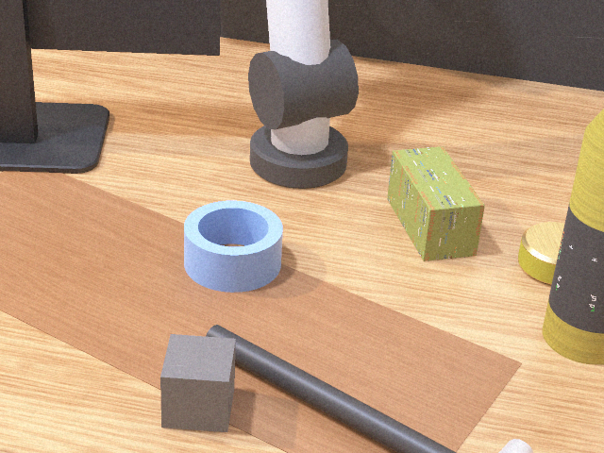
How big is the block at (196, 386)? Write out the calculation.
Actual size ≈ 8.4 cm
Edge pixels: (194, 430), (200, 336)
Size in the image = √((200 - 194)² + (430 - 336)²) = 94 px
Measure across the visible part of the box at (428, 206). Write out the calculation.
Actual size ≈ 9.2 cm
Edge pixels: (401, 222), (468, 183)
Size in the image = √((468 - 401)² + (222 - 183)²) = 78 px
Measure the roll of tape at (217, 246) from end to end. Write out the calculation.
Actual size ≈ 10.3 cm
Edge pixels: (184, 246), (281, 246)
Size in the image = 281 - 184 = 97 px
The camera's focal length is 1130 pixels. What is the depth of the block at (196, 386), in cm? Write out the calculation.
Distance = focal length × actual size / size in the image = 1130 × 8.4 / 94 = 101.0 cm
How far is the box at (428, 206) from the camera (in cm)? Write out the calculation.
Distance = focal length × actual size / size in the image = 1130 × 9.2 / 78 = 133.3 cm
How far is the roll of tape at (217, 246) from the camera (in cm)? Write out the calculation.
Distance = focal length × actual size / size in the image = 1130 × 10.3 / 97 = 120.0 cm
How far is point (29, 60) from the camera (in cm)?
136.7
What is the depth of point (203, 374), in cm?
99.1
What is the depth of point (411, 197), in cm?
128.1
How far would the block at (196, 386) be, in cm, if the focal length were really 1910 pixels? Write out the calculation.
Distance = focal length × actual size / size in the image = 1910 × 8.4 / 94 = 170.7 cm
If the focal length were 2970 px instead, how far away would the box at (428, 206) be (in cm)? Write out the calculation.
Distance = focal length × actual size / size in the image = 2970 × 9.2 / 78 = 350.3 cm
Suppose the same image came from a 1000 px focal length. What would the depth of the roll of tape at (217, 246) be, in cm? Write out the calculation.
Distance = focal length × actual size / size in the image = 1000 × 10.3 / 97 = 106.2 cm
